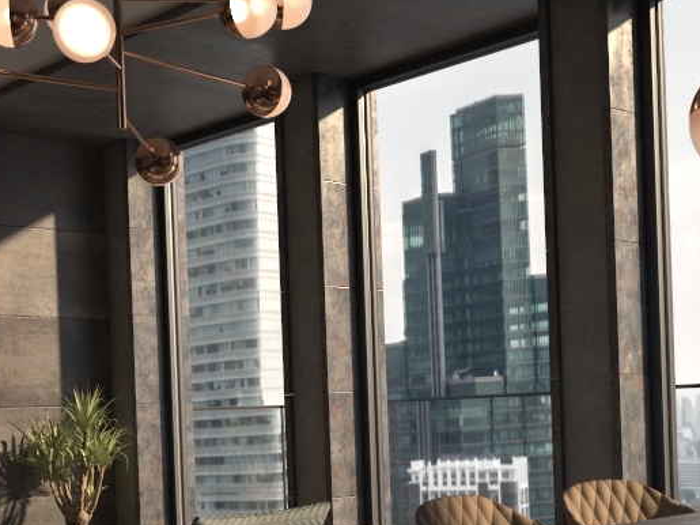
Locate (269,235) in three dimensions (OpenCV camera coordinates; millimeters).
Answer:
(-506, -161, 7662)

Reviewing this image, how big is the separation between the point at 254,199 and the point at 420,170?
4.68ft

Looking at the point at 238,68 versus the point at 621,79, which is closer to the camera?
the point at 621,79

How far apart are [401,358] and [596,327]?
151 centimetres

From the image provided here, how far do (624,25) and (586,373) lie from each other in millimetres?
1595

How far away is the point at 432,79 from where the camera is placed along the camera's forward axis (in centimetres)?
675

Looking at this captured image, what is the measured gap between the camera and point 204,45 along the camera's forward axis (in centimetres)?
644

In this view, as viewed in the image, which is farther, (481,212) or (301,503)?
(301,503)

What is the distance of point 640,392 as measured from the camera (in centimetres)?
552

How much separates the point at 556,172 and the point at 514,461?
1.50 meters

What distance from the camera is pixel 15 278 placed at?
7.97 metres

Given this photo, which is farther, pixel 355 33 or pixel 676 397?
pixel 355 33

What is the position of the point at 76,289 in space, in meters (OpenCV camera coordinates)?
(-1.88, 0.18, 8.29)

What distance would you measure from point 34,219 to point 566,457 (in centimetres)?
420

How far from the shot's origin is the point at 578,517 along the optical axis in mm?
3378

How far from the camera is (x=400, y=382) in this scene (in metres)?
6.77

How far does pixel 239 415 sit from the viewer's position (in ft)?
25.5

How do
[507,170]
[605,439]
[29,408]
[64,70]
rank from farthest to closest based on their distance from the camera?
1. [29,408]
2. [64,70]
3. [507,170]
4. [605,439]

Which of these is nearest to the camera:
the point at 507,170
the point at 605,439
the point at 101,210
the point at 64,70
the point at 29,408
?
the point at 605,439

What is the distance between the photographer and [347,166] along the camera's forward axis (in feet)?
23.2

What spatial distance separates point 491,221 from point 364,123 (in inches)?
44.7

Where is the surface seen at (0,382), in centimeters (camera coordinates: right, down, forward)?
(-228, 78, 778)

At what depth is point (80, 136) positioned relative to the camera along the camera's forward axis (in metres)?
8.25
